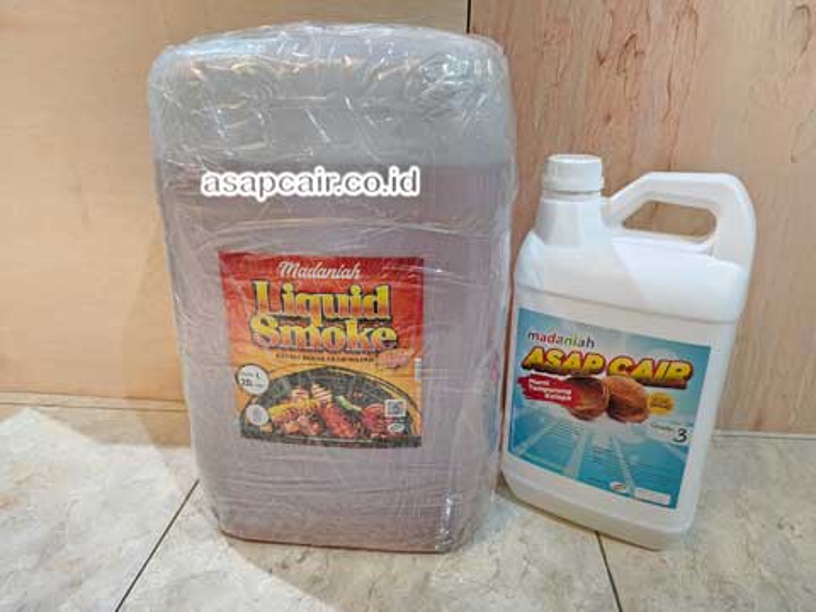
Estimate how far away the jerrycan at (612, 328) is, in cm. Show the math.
Endpoints: (667, 173), (584, 527)
True size ≈ 33.4 cm
Size in the image = √((667 - 584)² + (527 - 173)²) = 364 px
Focal length ≈ 540 px
Distance from the camera = focal length · true size / size in the image = 540 · 33.4 / 364 = 49.5 cm
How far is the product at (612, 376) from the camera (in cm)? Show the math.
Endpoints: (661, 171), (577, 525)
True size ≈ 33.3 cm
Size in the image = √((661 - 577)² + (525 - 171)²) = 364 px
Distance from the camera = focal length · true size / size in the image = 540 · 33.3 / 364 = 49.4 cm
